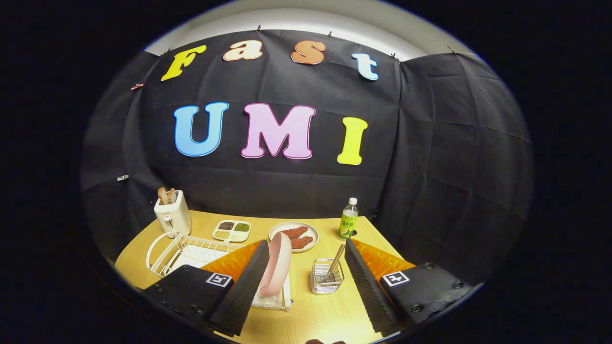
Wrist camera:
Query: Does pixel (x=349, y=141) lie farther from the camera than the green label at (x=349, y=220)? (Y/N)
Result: Y
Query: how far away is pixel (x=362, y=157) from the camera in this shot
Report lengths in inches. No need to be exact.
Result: 34 inches from the camera.
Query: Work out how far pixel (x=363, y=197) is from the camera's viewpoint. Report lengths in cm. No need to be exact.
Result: Pixel (x=363, y=197) sits about 93 centimeters away.
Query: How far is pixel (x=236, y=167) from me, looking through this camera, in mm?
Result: 697 millimeters, roughly.
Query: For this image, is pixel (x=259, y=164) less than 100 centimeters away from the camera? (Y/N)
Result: Y
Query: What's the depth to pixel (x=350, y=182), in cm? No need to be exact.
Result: 87 centimeters from the camera.
